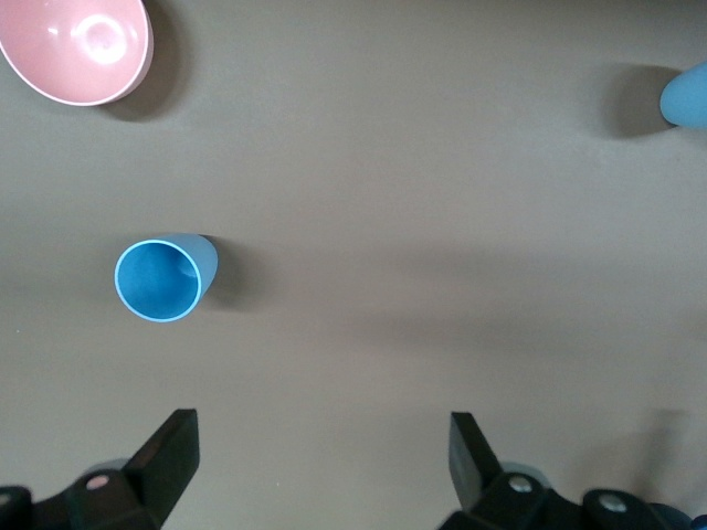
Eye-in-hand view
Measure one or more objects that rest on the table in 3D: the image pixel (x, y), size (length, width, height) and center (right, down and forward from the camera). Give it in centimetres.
blue cup: [162, 278], [8.1, 7.7, 10.2], [-18.1, 0.4, 44.5] cm

